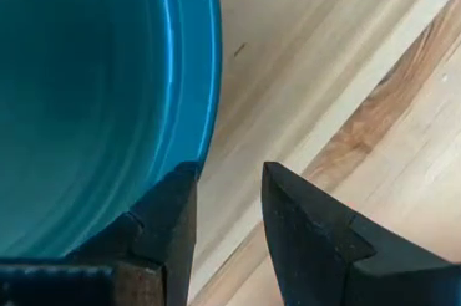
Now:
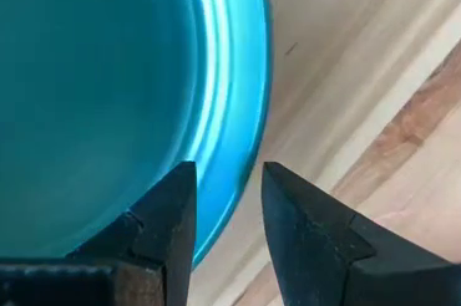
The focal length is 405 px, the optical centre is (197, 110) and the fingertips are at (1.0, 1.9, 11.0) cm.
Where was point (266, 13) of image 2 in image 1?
[214, 8]
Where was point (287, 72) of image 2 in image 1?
[235, 73]
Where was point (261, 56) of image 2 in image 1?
[210, 51]
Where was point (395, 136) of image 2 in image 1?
[345, 143]
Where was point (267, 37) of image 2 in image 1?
[216, 33]
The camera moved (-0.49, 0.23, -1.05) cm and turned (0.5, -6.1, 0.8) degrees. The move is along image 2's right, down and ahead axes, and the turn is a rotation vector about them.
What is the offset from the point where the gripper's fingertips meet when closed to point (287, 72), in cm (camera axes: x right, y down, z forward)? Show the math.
Same point in image 1: (235, 73)
Lens distortion: small
Without the rotation = (235, 73) rotated by (-0.5, 6.1, -0.8) degrees = (279, 75)
Disparity in x = 279 - 287 = -8 px, too small to triangulate
Depth by eye ≈ 13.7 cm
Right of the camera = (x - centre x) * depth / focal length = (287 - 197) * 13.7 / 405 = 3.0 cm
Down from the camera = (y - centre y) * depth / focal length = (72 - 110) * 13.7 / 405 = -1.3 cm
Offset = (right, down, depth) - fingertips = (3.0, -1.3, 13.7) - (1.0, 1.9, 11.0) = (2.0, -3.2, 2.7) cm
Between the fingers? no
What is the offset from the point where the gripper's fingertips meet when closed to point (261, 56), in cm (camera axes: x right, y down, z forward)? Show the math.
Same point in image 1: (210, 51)
Lens distortion: small
Without the rotation = (210, 51) rotated by (-0.5, 6.1, -0.8) degrees = (253, 54)
Disparity in x = 253 - 261 = -8 px, too small to triangulate
Depth by eye ≈ 12.6 cm
Right of the camera = (x - centre x) * depth / focal length = (261 - 197) * 12.6 / 405 = 2.0 cm
Down from the camera = (y - centre y) * depth / focal length = (56 - 110) * 12.6 / 405 = -1.7 cm
Offset = (right, down, depth) - fingertips = (2.0, -1.7, 12.6) - (1.0, 1.9, 11.0) = (1.0, -3.6, 1.6) cm
Between the fingers? no
